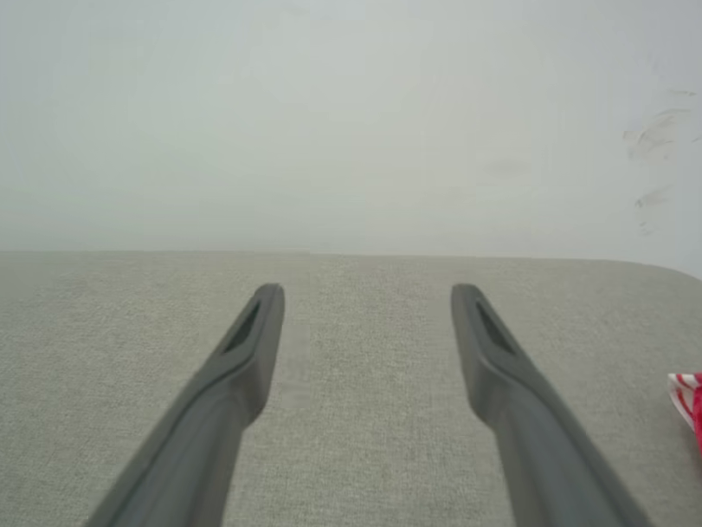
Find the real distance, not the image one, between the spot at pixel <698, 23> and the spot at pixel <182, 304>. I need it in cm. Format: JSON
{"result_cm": 68.3}

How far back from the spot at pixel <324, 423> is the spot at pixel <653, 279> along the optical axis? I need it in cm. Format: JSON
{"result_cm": 16.1}

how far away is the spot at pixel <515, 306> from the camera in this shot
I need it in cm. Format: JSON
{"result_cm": 39.1}

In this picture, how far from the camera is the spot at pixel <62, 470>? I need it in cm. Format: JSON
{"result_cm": 25.6}

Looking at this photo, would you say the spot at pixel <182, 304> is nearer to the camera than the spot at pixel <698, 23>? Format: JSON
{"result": true}

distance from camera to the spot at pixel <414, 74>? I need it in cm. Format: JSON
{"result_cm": 56.6}

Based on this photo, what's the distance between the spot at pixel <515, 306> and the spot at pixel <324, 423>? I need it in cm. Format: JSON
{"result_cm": 21.6}

